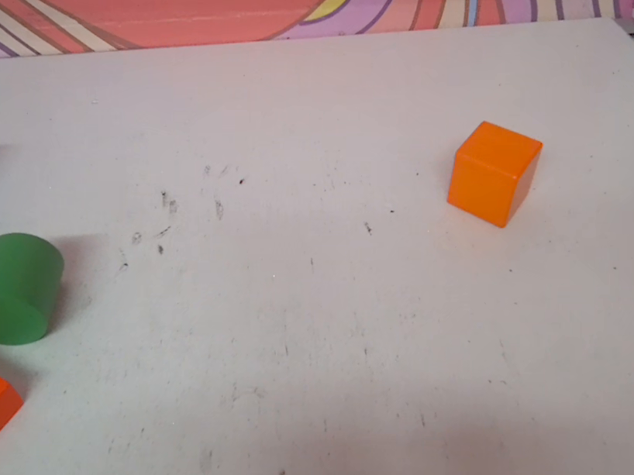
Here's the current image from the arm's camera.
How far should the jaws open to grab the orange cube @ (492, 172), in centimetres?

around 3.5 cm

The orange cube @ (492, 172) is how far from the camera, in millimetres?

around 232 mm

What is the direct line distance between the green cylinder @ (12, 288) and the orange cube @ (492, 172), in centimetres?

around 20.0 cm

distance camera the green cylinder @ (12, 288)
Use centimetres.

around 19.5 cm

